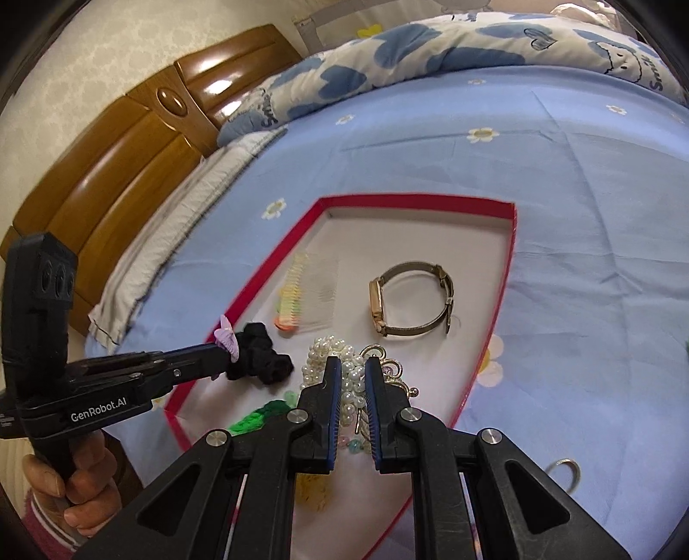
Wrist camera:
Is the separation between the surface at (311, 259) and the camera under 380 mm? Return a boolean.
True
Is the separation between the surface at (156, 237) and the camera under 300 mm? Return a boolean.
False
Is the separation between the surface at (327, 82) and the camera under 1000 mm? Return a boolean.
True
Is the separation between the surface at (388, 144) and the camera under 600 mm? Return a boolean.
True
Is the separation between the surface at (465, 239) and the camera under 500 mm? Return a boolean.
True
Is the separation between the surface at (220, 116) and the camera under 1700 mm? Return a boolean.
True
